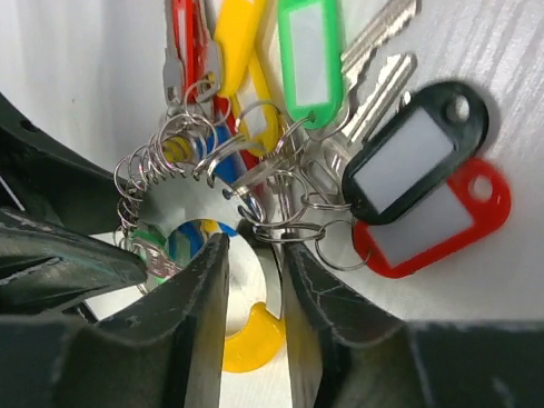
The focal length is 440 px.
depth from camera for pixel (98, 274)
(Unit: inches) 7.1
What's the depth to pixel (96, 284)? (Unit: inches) 7.2
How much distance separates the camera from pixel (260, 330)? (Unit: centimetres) 17.1
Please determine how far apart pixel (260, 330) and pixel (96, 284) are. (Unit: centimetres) 7.3
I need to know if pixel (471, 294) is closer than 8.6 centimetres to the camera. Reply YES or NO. NO
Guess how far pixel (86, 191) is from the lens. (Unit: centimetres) 21.1
